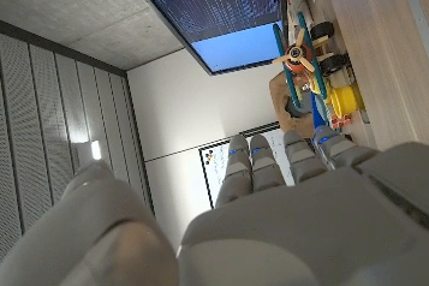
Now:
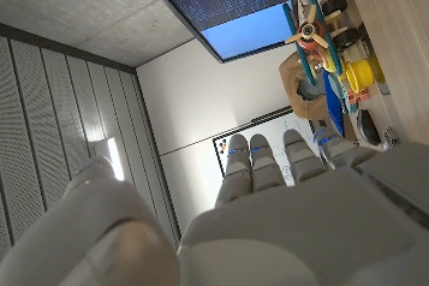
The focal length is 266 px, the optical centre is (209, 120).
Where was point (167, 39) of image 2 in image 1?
[160, 45]
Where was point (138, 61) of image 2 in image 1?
[129, 65]
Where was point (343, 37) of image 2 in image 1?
[329, 62]
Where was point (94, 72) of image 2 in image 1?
[83, 73]
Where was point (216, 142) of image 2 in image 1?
[202, 152]
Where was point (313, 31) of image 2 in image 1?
[300, 54]
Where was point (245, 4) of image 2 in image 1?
[237, 20]
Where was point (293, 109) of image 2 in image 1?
[281, 125]
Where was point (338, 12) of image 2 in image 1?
[325, 37]
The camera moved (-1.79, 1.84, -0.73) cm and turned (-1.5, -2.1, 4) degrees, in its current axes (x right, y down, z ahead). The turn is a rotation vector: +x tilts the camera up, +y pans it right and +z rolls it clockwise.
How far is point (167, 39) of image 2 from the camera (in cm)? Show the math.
Same point in image 1: (160, 45)
Lens distortion: small, but non-square pixels can throw off triangulation
Depth ≈ 242.8 cm
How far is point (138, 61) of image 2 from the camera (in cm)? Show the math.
Same point in image 1: (129, 65)
Lens distortion: small, but non-square pixels can throw off triangulation
Depth ≈ 265.2 cm
